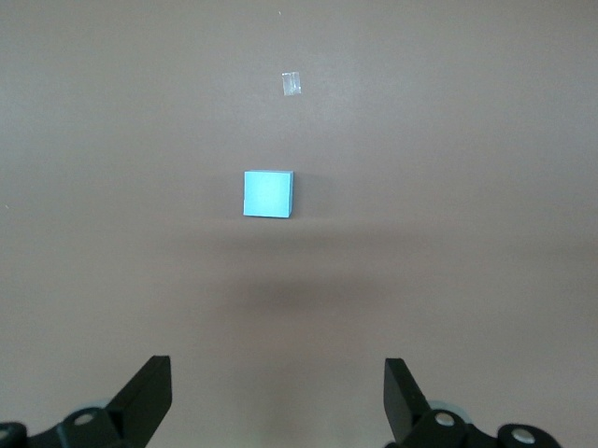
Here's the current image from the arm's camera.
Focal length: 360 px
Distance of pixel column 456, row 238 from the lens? It's 54.2 cm away.
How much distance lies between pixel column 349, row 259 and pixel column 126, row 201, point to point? Just about 35.0 cm.
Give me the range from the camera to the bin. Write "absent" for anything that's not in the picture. absent
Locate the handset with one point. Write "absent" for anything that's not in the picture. absent
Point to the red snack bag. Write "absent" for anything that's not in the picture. absent
